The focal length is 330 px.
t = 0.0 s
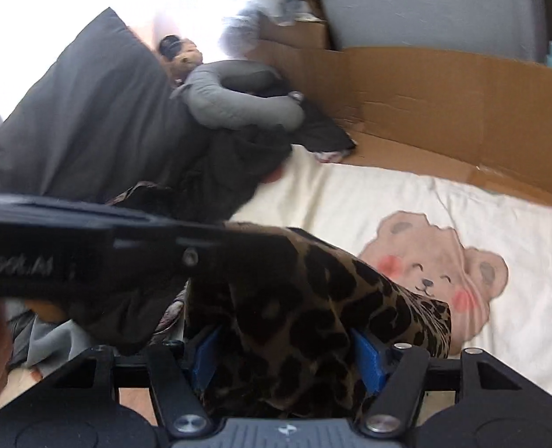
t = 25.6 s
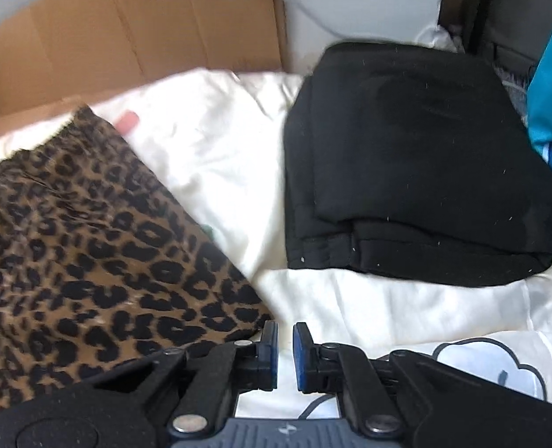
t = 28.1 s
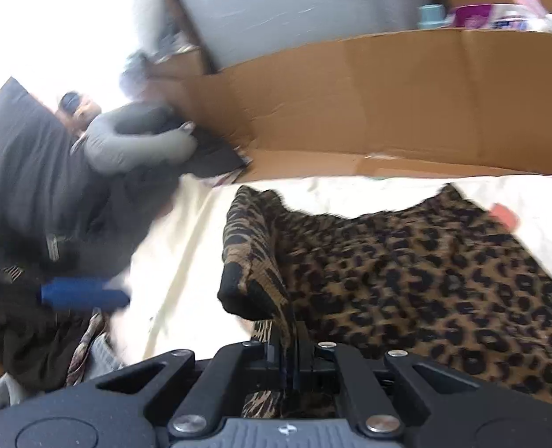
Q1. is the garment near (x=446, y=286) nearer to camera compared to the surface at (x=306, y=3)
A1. yes

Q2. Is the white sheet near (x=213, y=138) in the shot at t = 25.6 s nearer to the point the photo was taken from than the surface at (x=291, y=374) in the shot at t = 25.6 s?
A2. no

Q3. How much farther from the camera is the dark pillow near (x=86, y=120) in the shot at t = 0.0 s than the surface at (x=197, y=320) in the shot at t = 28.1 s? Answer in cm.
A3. 18.6

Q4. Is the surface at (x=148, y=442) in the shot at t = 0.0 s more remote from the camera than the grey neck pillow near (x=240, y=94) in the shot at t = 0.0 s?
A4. no

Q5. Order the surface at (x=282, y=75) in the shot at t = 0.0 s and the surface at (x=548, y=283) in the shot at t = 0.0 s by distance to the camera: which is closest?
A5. surface at (x=548, y=283) in the shot at t = 0.0 s

